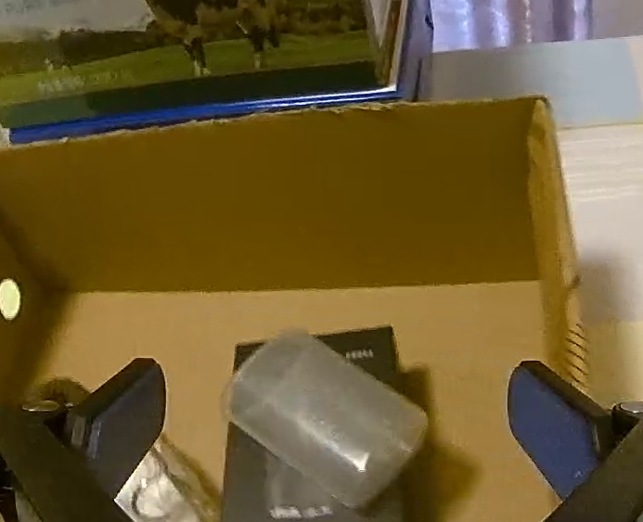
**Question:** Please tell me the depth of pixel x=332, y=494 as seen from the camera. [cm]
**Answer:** 27.8 cm.

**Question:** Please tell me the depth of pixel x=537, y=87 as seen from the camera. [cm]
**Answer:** 50.6 cm.

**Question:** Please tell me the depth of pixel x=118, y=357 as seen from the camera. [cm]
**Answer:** 41.5 cm.

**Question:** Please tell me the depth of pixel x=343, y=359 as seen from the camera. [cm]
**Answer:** 29.9 cm.

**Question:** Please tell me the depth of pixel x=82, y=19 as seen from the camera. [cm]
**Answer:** 37.8 cm.

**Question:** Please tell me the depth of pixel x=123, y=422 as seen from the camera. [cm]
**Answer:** 11.2 cm.

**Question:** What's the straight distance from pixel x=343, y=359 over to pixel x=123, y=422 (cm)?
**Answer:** 19.3 cm.

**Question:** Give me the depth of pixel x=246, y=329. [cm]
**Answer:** 40.8 cm.

